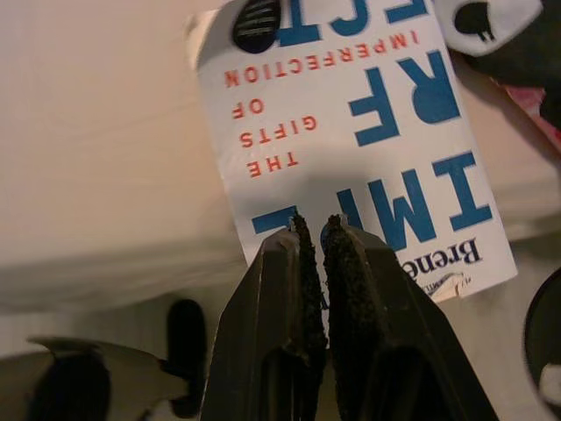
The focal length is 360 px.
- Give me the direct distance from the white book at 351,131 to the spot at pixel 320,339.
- Around 5.4 inches.
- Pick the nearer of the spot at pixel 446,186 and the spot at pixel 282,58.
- The spot at pixel 282,58 sits closer.
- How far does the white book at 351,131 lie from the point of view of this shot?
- That's 7.2 inches.
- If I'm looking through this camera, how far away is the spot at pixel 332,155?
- 7.2 inches, roughly.
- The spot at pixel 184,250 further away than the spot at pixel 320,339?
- Yes.
